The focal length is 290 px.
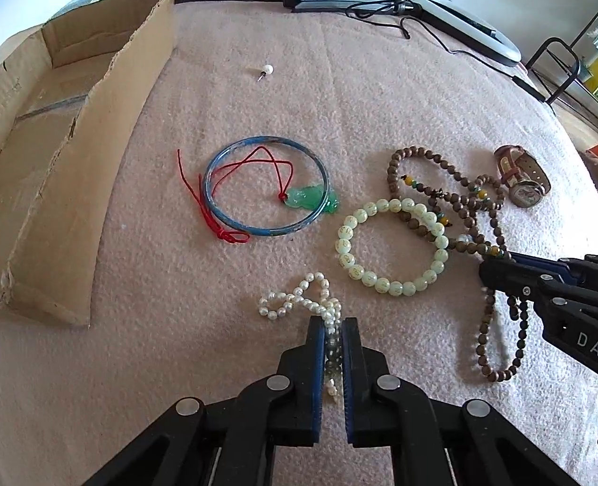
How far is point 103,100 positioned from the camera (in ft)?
0.336

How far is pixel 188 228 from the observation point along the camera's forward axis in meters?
0.144

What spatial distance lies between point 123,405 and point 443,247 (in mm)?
188

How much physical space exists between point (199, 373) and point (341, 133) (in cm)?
16.6

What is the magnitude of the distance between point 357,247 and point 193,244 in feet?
0.281

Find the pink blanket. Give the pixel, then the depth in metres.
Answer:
(377, 72), 0.229 metres

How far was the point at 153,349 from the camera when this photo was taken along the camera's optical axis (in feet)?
0.387

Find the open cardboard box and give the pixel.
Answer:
(47, 152)

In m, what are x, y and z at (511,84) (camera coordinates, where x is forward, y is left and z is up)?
(0.301, -0.309, 0.244)

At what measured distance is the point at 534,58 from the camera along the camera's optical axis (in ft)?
3.586

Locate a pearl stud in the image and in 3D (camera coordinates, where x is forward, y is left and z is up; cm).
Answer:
[265, 70], at (19.8, 2.9, 13.5)

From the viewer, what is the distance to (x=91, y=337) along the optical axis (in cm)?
11.4

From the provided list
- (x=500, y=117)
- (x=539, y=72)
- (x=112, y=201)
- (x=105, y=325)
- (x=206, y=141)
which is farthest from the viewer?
(x=539, y=72)

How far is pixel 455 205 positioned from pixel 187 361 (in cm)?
18.0

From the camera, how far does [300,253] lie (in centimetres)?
14.7

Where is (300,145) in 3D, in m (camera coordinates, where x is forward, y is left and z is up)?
(0.171, 0.000, 0.059)

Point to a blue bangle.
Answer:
[266, 188]

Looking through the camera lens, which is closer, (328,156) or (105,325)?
(105,325)

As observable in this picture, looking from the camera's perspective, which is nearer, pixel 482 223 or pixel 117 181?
pixel 117 181

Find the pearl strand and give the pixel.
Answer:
(299,296)

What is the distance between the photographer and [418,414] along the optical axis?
0.061 metres

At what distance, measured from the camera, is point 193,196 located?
0.496ft
